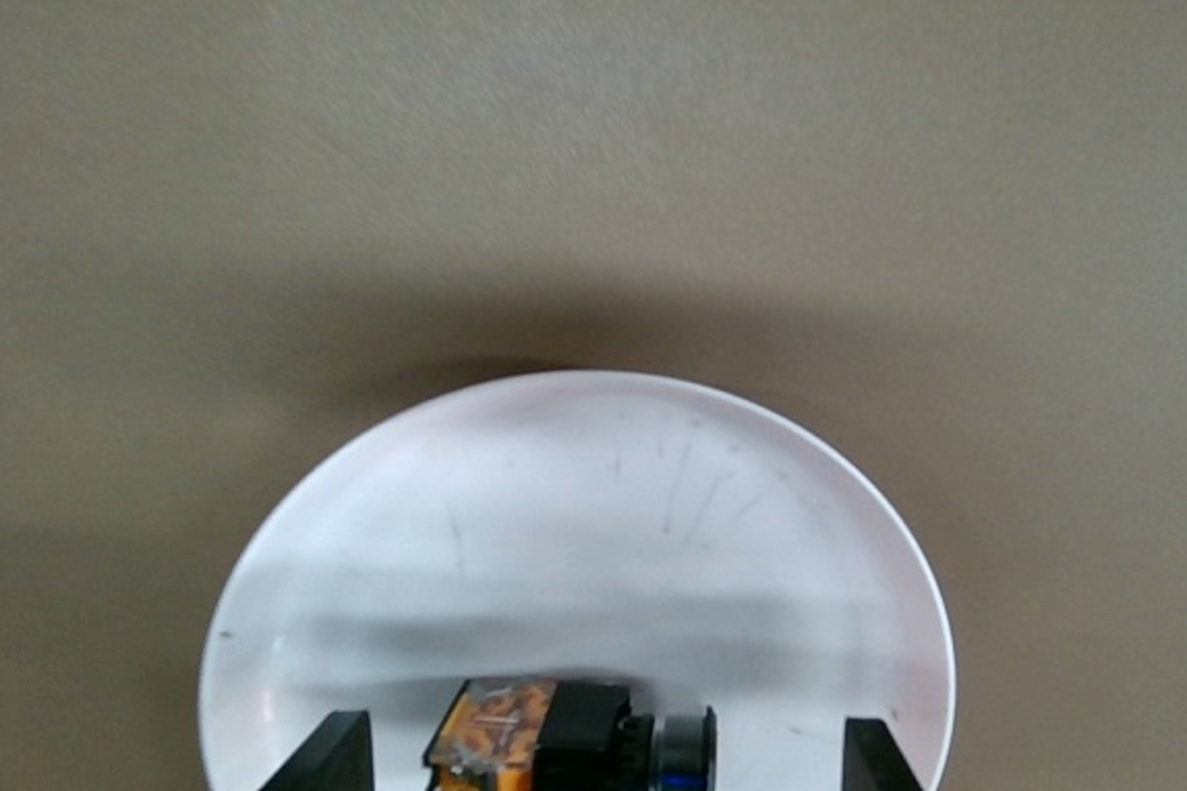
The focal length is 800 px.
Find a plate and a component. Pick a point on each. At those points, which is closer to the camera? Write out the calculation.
Plate: at (651, 533), depth ≈ 20.4 cm
Component: at (535, 760), depth ≈ 18.3 cm
Comparison: 18.3 < 20.4
Closer: component
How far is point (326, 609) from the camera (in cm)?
19.9
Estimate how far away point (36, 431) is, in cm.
18.6
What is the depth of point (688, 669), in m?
0.215
